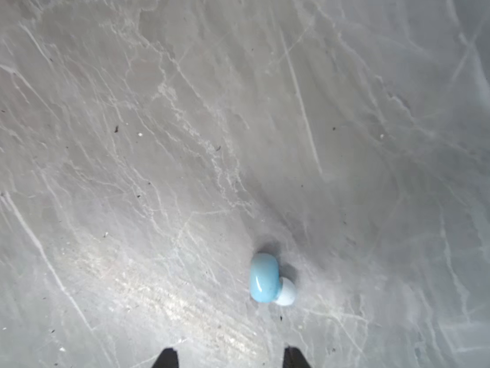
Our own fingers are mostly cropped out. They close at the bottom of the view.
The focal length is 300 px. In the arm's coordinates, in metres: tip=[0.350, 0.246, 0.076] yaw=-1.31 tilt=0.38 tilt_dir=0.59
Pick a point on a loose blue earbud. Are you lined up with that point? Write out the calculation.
Loose blue earbud: at (265, 277)
Spot straight below the gripper: (241, 285)
Gap right in the image ~ 0.012 m
Gap up in the image ~ 0.009 m
Image right, in the arm's axes = (cos(yaw), sin(yaw)) = (cos(-1.31), sin(-1.31)) = (0.258, -0.966)
Image up, in the arm's axes = (-sin(yaw), cos(yaw)) = (0.966, 0.258)
Move = gap right * image right + gap up * image up = 0.012 * (0.258, -0.966) + 0.009 * (0.966, 0.258) = (0.012, -0.009) m
Target = tip + move = (0.350, 0.246) + (0.012, -0.009) = (0.362, 0.237) m
Distance to move = sqrt(0.012**2 + (-0.009)**2) = 0.015 m
Lined up (within 0.02 m)? 0.015 < 0.02, so yes
